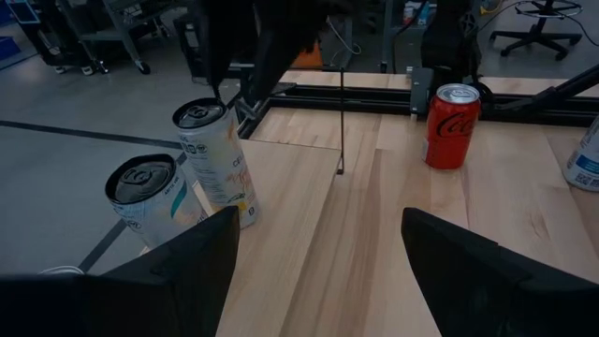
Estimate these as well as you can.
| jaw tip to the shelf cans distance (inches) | 6.3 |
